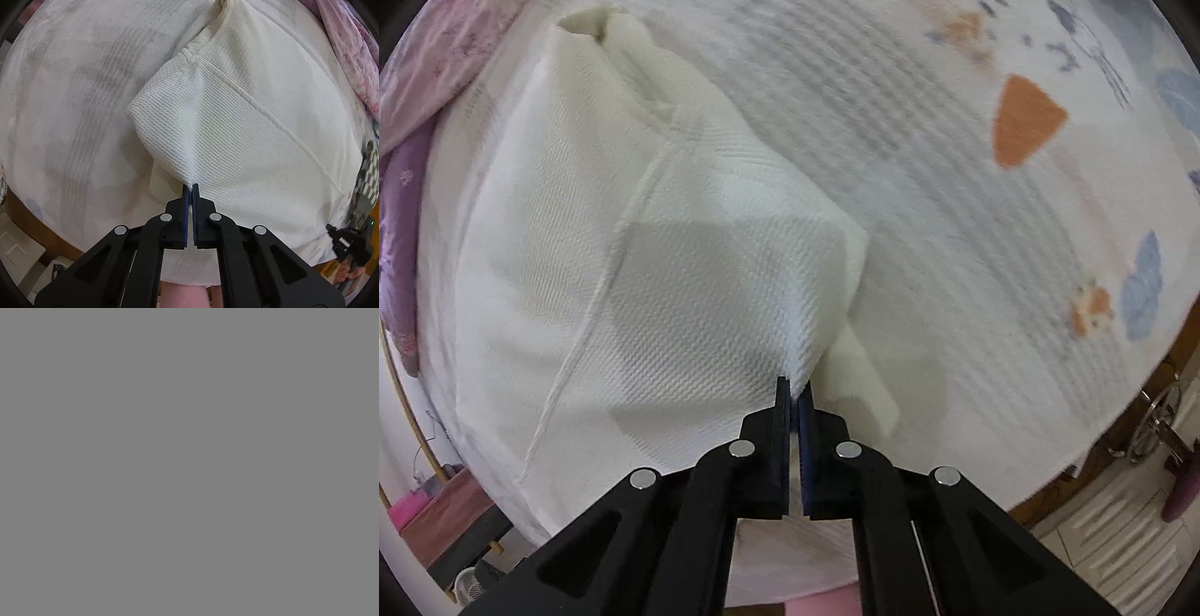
The distance from the pale patterned bed cover @ (71, 106) to the white waffle-textured garment @ (236, 118) is 9.1in.
The white waffle-textured garment @ (236, 118) lies at roughly 6.5in from the camera.
The camera is separated from the pale patterned bed cover @ (71, 106) by 6.0in.
